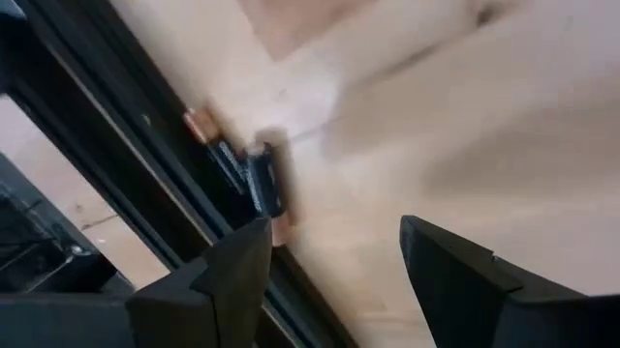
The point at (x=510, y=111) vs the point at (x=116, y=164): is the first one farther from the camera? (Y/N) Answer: N
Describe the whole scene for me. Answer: Two small black and copper-coloured cylinders that look like batteries lie on a pale wooden surface, next to a long dark rail running diagonally. Two black gripper fingers reach in from the bottom of the view. The image is somewhat blurry, with soft shadows across the wood.
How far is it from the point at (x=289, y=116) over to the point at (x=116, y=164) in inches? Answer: 3.8 in
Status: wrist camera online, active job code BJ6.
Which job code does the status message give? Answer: The active job code is BJ6.
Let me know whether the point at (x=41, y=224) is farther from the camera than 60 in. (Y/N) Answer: Y
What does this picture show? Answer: It shows a robot gripper's view of two battery-like cylinders lying beside a dark rail on a light wooden surface.
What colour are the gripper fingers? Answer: The gripper fingers are black.
